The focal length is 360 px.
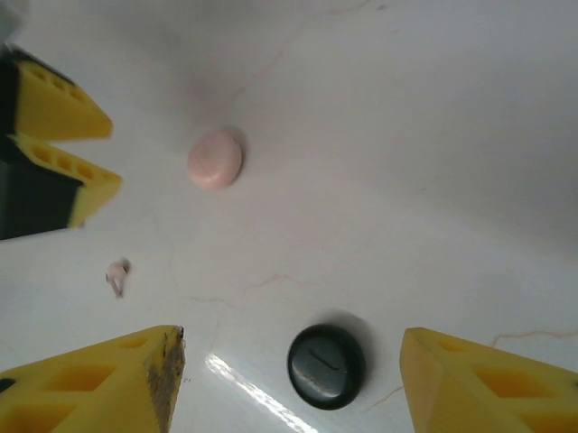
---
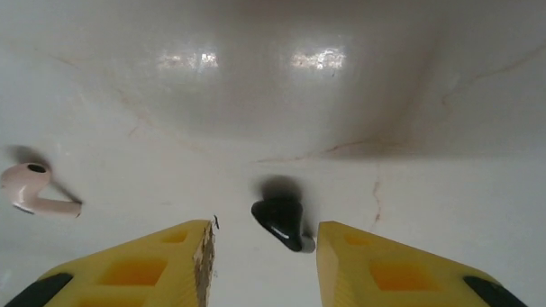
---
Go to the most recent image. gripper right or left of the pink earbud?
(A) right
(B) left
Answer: (A) right
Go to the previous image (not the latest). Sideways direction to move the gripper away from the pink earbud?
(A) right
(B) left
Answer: (A) right
